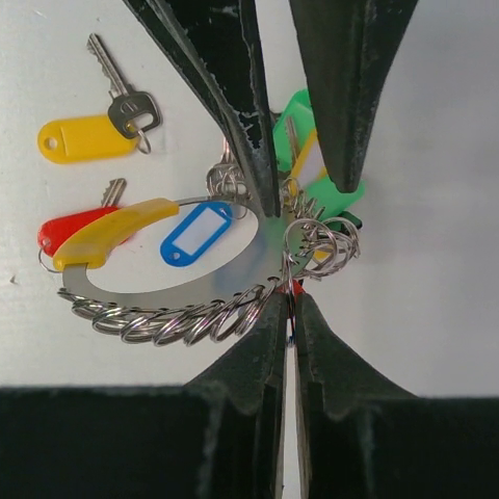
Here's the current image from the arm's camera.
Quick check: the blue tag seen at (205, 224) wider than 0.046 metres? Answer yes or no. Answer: no
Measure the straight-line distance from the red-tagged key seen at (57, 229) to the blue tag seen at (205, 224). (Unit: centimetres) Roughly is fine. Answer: 8 centimetres
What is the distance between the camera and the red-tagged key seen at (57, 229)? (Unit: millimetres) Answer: 236 millimetres
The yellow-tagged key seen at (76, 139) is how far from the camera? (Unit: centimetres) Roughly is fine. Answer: 23 centimetres
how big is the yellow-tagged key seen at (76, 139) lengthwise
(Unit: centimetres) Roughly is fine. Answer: 4 centimetres
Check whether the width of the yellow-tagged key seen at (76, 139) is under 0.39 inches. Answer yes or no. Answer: no
